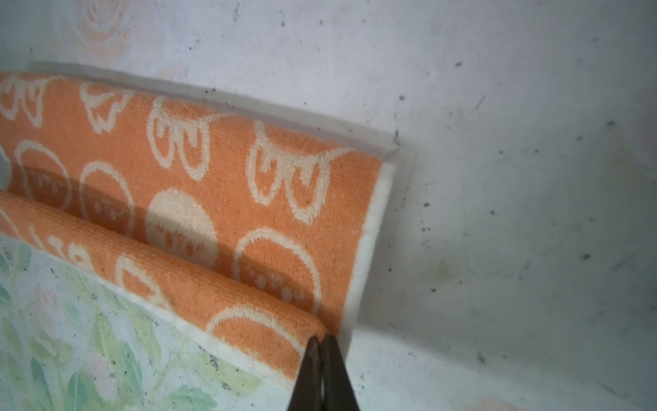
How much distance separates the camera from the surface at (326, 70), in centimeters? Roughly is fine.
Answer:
11 centimeters
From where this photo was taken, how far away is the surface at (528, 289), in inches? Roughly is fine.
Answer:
4 inches
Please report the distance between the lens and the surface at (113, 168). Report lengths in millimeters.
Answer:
130 millimeters
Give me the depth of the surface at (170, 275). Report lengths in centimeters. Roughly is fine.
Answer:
10 centimeters
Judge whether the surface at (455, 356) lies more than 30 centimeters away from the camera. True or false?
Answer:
False
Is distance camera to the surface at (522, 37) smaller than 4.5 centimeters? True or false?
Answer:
False
